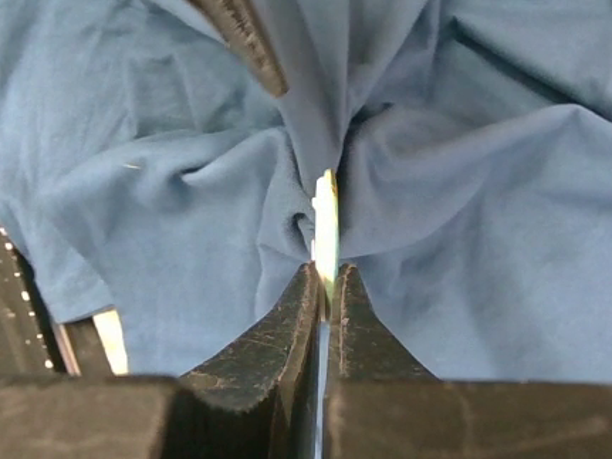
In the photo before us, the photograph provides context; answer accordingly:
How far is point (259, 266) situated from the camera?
29.3cm

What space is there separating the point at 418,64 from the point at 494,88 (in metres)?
0.042

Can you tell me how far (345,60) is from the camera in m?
0.231

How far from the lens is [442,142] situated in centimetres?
25.3

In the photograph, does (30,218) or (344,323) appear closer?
(344,323)

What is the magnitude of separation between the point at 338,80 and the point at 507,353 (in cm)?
15.4

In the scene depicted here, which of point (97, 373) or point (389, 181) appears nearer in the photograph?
point (389, 181)

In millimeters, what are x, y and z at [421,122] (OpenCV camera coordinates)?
(54, -50, 256)

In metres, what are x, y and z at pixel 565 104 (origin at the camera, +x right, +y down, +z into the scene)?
(0.124, -0.060, 0.255)

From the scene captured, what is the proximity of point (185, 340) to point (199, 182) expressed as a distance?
0.282 feet

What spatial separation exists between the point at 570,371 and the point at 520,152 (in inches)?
4.27

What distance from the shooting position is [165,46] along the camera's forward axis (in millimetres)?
308

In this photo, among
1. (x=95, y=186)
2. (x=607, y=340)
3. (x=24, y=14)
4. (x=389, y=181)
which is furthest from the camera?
(x=24, y=14)

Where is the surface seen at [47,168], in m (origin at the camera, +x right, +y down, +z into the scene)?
(-0.146, -0.035, 0.326)

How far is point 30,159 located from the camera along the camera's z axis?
0.329 metres

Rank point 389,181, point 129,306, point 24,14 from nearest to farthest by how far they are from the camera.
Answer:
point 389,181
point 129,306
point 24,14

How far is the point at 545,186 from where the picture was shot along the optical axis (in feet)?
0.865

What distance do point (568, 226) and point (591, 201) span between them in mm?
16

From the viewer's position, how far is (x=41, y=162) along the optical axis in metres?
0.327

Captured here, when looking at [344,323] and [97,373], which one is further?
[97,373]

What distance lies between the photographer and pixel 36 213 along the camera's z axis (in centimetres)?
32.4

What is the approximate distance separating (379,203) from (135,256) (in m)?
0.151

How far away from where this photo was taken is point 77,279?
324mm
